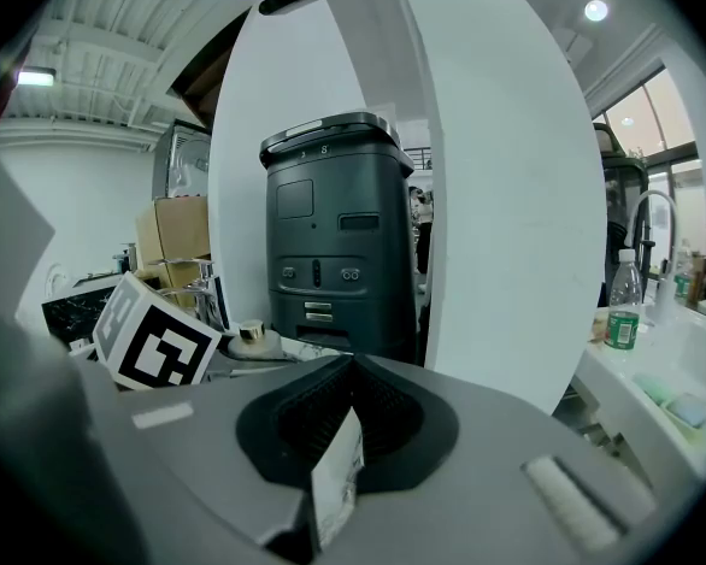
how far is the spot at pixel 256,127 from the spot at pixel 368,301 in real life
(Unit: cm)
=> 98.6 centimetres
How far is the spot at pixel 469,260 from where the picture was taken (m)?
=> 0.167 metres
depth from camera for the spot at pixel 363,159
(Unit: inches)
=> 18.8 inches
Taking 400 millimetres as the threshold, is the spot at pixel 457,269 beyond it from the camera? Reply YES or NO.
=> NO
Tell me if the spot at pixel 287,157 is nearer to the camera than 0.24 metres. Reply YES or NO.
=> NO
